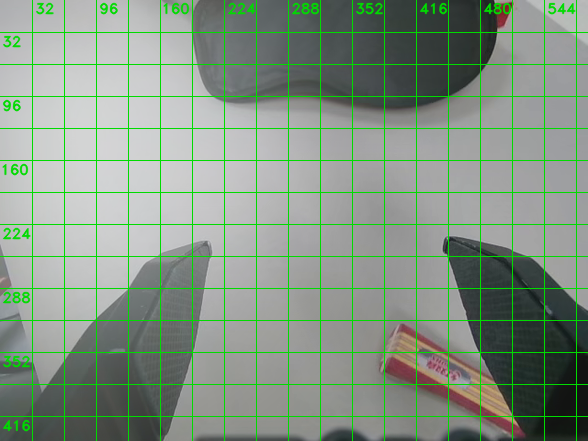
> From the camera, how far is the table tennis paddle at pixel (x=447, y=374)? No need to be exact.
206 millimeters
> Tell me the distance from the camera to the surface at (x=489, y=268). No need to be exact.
83 millimeters
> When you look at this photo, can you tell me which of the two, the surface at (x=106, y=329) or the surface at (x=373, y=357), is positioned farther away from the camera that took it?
the surface at (x=373, y=357)
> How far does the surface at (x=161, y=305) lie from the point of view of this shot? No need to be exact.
69 millimeters
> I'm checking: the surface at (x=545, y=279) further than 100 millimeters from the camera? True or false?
false
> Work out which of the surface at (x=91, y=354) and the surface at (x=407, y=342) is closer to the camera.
the surface at (x=91, y=354)
